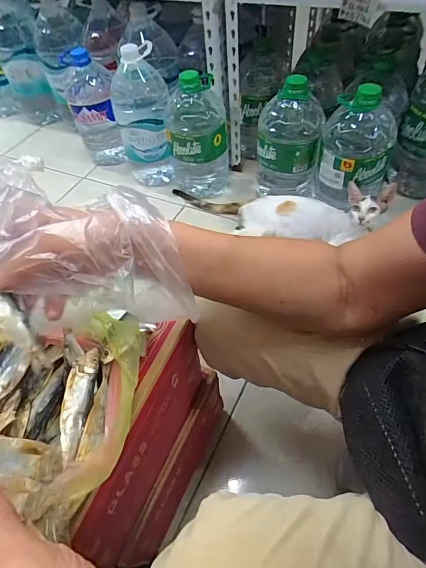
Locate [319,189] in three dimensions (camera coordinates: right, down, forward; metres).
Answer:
(0.282, -0.249, 0.963)

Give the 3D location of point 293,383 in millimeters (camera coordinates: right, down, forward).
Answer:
(96, 118, 435)

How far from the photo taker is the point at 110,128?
1188 mm

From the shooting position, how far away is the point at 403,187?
39.26 inches

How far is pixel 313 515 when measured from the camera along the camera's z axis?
294 mm

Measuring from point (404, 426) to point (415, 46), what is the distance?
104.5 cm

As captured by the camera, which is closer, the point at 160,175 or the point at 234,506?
the point at 234,506

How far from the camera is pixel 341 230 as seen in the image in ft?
2.966

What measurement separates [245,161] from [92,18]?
0.645 metres

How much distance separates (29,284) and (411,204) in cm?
102.1

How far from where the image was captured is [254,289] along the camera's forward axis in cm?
34.6

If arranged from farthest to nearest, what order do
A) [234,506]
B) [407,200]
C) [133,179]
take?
[133,179]
[407,200]
[234,506]

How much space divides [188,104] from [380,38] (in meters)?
0.535

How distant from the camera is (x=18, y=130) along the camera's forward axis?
1.546 metres

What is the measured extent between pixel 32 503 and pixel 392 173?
3.436 ft

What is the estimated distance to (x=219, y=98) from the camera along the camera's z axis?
1001 millimetres

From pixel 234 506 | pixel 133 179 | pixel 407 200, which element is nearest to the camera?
pixel 234 506

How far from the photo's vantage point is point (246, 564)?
25.0cm

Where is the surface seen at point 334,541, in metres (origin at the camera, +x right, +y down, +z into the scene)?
(0.091, 0.194, 0.274)

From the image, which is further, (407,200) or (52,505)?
(407,200)

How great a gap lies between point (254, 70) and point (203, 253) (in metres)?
1.018

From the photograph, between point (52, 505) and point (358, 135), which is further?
point (358, 135)

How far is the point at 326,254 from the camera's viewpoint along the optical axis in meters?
0.364
